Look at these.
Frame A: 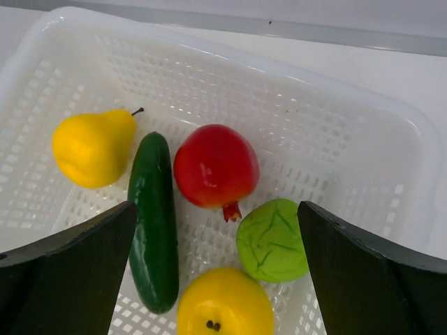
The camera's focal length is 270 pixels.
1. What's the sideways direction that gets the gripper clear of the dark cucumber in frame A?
Right
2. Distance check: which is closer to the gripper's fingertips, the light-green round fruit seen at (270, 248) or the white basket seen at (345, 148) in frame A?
The light-green round fruit
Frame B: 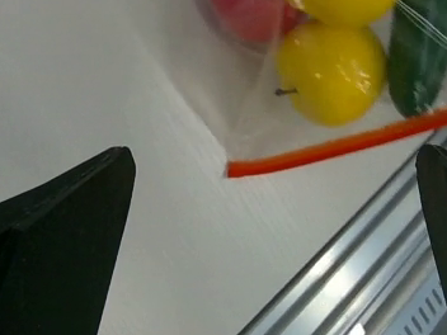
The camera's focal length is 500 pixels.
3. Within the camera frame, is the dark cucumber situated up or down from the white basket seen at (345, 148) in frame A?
Down
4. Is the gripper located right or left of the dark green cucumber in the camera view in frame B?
Left
